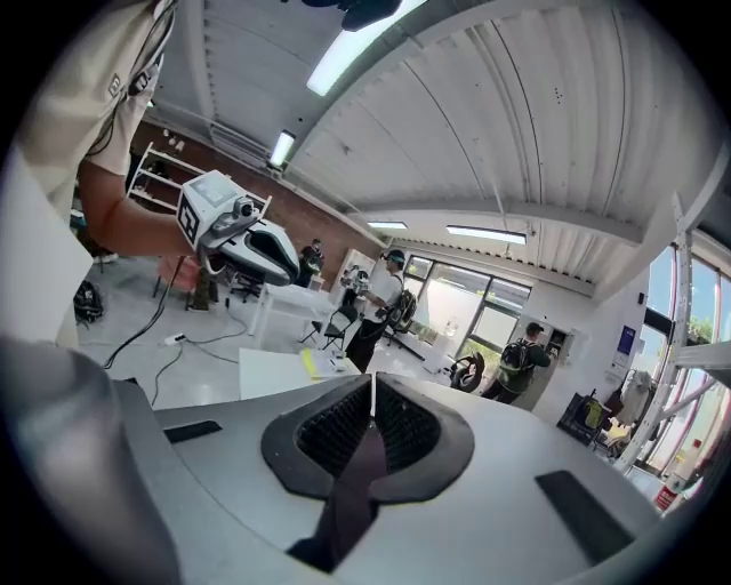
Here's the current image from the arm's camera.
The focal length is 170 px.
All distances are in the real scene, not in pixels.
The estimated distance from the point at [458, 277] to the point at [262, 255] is 4.62 m.
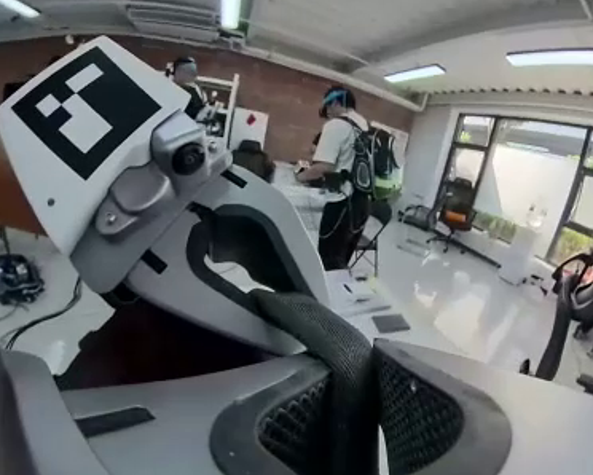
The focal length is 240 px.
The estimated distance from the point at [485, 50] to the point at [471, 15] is 0.69 m.
